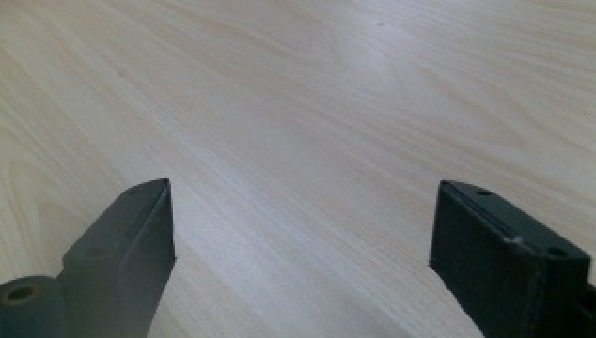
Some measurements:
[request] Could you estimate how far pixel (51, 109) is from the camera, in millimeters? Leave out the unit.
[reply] 236
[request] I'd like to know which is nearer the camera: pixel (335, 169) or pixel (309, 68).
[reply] pixel (335, 169)
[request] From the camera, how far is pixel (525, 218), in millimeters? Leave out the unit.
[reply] 80
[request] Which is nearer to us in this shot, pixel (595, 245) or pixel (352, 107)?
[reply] pixel (595, 245)
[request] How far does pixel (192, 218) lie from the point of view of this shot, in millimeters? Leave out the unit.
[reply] 176
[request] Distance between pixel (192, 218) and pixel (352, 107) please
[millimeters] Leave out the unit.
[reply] 96
